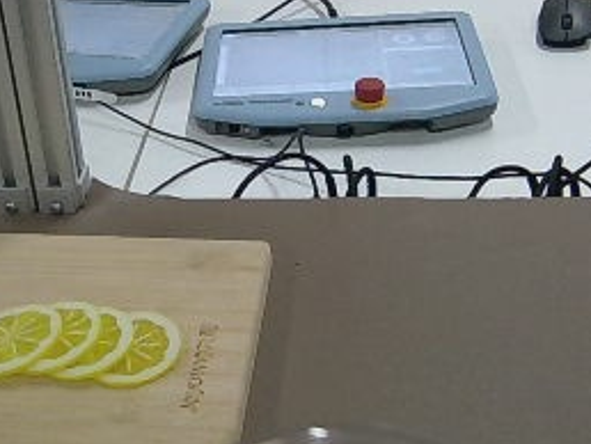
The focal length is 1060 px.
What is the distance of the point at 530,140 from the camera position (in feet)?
3.315

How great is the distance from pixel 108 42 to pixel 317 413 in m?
0.698

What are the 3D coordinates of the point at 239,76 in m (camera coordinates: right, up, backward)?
(-0.058, 0.150, -1.082)

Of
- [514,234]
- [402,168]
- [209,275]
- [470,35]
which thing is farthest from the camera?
[470,35]

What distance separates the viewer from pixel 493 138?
1016mm

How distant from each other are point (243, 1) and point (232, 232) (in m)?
0.646

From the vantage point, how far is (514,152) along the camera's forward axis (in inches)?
39.19

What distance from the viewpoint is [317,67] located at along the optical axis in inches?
43.05

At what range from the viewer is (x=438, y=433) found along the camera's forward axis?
1.864 feet

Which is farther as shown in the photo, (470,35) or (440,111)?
(470,35)

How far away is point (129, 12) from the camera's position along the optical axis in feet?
4.043

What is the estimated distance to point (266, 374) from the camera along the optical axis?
607 mm

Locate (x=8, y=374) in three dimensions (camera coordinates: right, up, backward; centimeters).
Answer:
(-15.7, -8.3, -57.9)

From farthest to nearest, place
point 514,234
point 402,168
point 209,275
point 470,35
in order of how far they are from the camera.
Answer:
point 470,35
point 402,168
point 514,234
point 209,275

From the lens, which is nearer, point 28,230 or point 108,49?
point 28,230

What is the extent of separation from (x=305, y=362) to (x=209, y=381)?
0.209 ft

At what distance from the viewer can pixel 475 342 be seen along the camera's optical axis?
62.4 centimetres

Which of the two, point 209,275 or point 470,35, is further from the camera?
point 470,35

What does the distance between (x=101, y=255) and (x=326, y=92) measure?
16.77 inches

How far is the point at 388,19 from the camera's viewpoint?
1182 millimetres

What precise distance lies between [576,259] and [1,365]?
359mm

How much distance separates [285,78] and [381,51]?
0.375 ft

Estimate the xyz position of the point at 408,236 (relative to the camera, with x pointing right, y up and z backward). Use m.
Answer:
(0.075, -0.009, -0.710)
